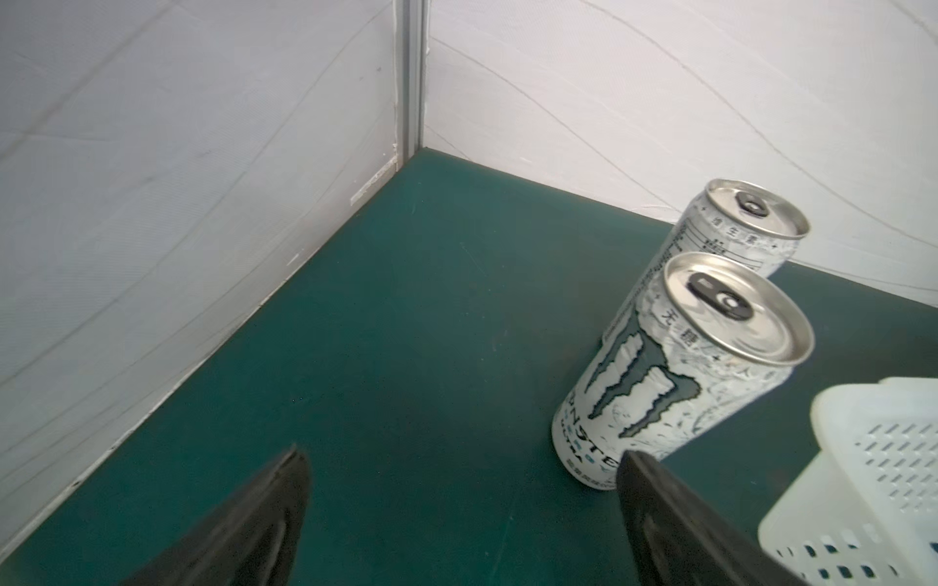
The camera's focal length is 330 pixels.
Input: Shift needed to aim at the cream-and-green metal can @ (714,336), excluding any forward motion in cm? Roughly is fine.
Output: right 9 and up 2
Input: Estimate the sideways and vertical offset of the basket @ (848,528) from the gripper's line of sight. In cm, please. Roughly is fine.
Output: right 16 and down 6
Input: What's the z-distance of the cream-and-green metal can @ (714,336) from the camera in cm? Roughly is fine. Number only.
Output: 11
